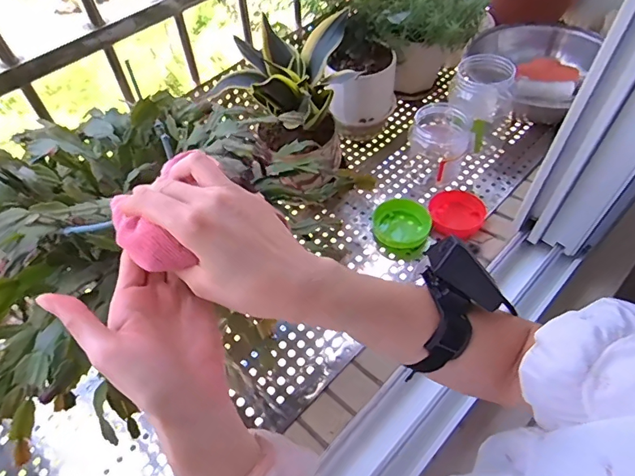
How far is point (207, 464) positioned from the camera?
11.64 inches

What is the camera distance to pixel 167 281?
13.73 inches

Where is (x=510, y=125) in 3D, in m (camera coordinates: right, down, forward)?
(0.382, -0.222, 0.892)

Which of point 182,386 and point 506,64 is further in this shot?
point 506,64

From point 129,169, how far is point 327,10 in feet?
1.486

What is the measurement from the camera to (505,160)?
83.0cm

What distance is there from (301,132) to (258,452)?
18.62 inches

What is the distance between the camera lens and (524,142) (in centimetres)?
86.3

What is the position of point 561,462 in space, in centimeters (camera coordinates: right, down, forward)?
(17.1, 15.8, 31.7)

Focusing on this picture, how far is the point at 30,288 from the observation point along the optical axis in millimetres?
408

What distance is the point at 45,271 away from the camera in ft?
1.351

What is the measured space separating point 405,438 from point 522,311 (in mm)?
294

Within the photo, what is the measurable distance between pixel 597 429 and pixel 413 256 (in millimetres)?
414

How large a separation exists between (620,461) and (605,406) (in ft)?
0.117

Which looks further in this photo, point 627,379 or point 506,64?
point 506,64

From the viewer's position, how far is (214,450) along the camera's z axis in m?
0.301

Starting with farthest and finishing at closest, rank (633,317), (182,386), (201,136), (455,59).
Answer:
(455,59), (201,136), (633,317), (182,386)

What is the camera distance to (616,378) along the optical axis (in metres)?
0.314

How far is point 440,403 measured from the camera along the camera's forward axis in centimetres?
50.7

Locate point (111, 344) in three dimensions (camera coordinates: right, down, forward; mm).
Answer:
(-130, 67, 285)

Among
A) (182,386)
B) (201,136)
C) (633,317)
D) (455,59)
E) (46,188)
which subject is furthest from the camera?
(455,59)

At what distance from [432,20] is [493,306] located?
57.6cm

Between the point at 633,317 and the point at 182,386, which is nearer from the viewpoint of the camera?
the point at 182,386
